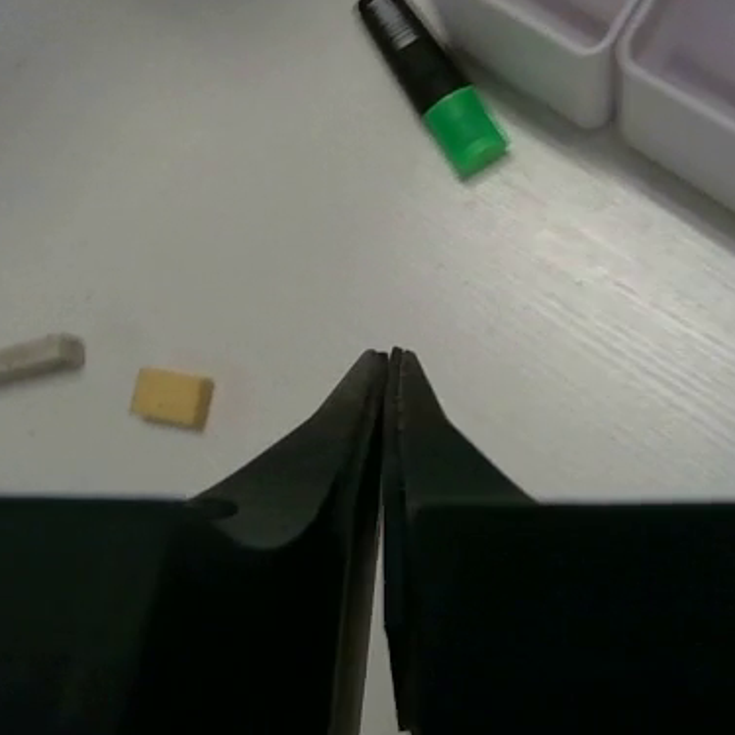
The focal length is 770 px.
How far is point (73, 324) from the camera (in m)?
0.375
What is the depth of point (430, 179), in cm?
35.3
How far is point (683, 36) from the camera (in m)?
0.313
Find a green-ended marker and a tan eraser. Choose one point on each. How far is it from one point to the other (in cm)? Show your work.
Green-ended marker: pixel (436, 85), depth ≈ 34.5 cm
Tan eraser: pixel (175, 398), depth ≈ 34.2 cm
Difference across the image ≈ 18.2 cm
Depth difference = 34.5 - 34.2 = 0.3 cm
Distance = √(difference across the image² + depth difference²) = √(18.2² + 0.3²) = 18.2 cm
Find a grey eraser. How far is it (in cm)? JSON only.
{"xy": [53, 353], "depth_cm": 35.3}
